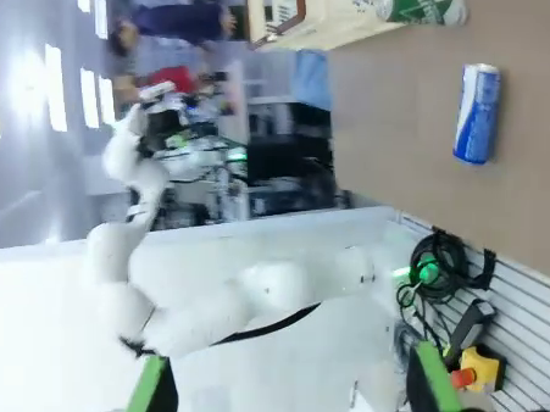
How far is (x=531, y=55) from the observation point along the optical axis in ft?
1.611

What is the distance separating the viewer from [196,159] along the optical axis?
2.968 m

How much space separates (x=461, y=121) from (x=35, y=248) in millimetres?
1850

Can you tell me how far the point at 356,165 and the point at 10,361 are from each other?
1.744 m

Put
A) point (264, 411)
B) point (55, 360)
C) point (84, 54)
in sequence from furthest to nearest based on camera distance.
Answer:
point (84, 54) > point (264, 411) > point (55, 360)

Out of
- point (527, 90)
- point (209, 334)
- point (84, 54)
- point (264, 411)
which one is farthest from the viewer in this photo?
point (84, 54)

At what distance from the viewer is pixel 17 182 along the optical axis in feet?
9.627

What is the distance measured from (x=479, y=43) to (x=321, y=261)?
55.3 centimetres

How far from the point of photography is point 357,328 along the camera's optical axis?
7.158 feet

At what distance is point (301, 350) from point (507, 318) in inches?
59.61

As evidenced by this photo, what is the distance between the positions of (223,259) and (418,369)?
1.836 metres

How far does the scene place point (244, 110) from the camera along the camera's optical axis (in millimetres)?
2934

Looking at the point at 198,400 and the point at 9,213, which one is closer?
the point at 198,400

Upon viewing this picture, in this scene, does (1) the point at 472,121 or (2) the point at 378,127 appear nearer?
(1) the point at 472,121

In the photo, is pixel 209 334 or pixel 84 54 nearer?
pixel 209 334

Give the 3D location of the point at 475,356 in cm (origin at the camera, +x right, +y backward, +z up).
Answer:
(38.1, -74.7, -27.9)

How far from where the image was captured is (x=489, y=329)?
776mm

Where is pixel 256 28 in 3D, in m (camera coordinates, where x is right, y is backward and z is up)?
(-0.038, -0.956, 0.404)

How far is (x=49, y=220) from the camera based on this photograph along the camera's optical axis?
11.671 ft

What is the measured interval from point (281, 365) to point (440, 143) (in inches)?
65.73

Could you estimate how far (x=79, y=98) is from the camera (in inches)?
183.87

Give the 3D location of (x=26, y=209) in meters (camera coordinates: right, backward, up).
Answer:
(-1.900, -3.034, -0.010)

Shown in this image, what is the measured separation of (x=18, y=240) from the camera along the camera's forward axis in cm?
280.8
